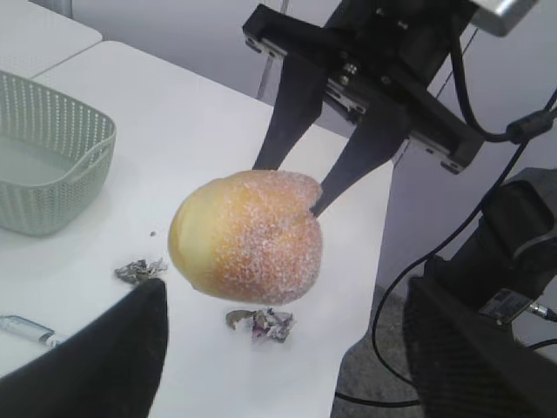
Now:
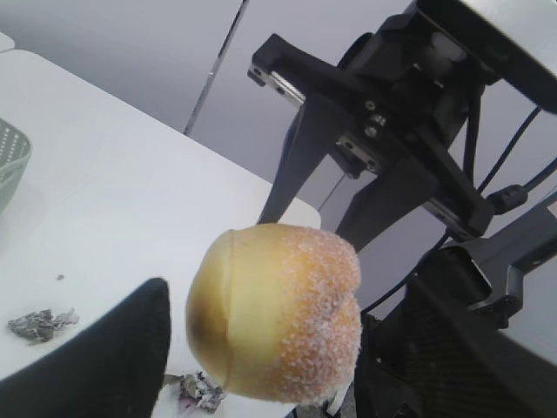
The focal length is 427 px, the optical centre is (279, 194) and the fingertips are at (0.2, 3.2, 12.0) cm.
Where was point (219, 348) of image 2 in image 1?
[180, 259]
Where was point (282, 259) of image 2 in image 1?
[224, 193]
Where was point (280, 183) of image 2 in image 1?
[270, 135]
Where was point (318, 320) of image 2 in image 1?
[252, 237]
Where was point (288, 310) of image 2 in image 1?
[221, 229]
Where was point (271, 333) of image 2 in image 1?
[207, 245]
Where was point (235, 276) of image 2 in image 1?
[189, 208]
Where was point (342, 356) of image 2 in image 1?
[283, 265]
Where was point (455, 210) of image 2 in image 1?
[445, 143]
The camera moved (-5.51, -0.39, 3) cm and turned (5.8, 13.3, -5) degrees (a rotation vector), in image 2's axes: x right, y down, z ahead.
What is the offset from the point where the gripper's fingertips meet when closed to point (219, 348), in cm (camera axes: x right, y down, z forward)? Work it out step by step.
Same point in image 1: (180, 259)
Lens distortion: small
Corrected for the turn = (180, 259) rotated by (-5.8, -13.3, 5) degrees = (56, 298)
Shift in x = 56 − 219 = -163 px
Pixels from centre = 56 − 279 = -223 px
Depth = (focal length × move right − pixels from centre × move ahead) ÷ shift = (427 × (-5.51) − (-223) × 3) ÷ (-163) = (-2352.77 − (-669)) ÷ (-163) = -1683.77 ÷ (-163) = 10.3 cm
Right of the camera = (x − centre x) × depth ÷ focal length = (219 − 279) × 10.3 ÷ 427 = -1.4 cm
Down from the camera = (y − centre y) × depth ÷ focal length = (348 − 194) × 10.3 ÷ 427 = 3.7 cm
Offset = (right, down, depth) − fingertips = (-1.4, 3.7, 10.3) − (0.2, 3.2, 12.0) = (-1.6, 0.5, -1.7) cm
If I closed now, would that point be between the fingertips? yes
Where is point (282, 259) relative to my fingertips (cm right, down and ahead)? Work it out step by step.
Same point in image 1: (224, 193)
Lens distortion: small
Corrected for the turn = (224, 193) rotated by (-5.8, -13.3, 5) degrees = (116, 228)
Shift in x = 116 − 282 = -166 px
Pixels from centre = 116 − 279 = -163 px
Depth = (focal length × move right − pixels from centre × move ahead) ÷ shift = (427 × (-5.51) − (-163) × 3) ÷ (-166) = (-2352.77 − (-489)) ÷ (-166) = -1863.77 ÷ (-166) = 11.2 cm
Right of the camera = (x − centre x) × depth ÷ focal length = (282 − 279) × 11.2 ÷ 427 = 0.1 cm
Down from the camera = (y − centre y) × depth ÷ focal length = (259 − 194) × 11.2 ÷ 427 = 1.7 cm
Offset = (right, down, depth) − fingertips = (0.1, 1.7, 11.2) − (0.2, 3.2, 12.0) = (-0.1, -1.5, -0.8) cm
If I closed now, would that point be between the fingertips? maybe
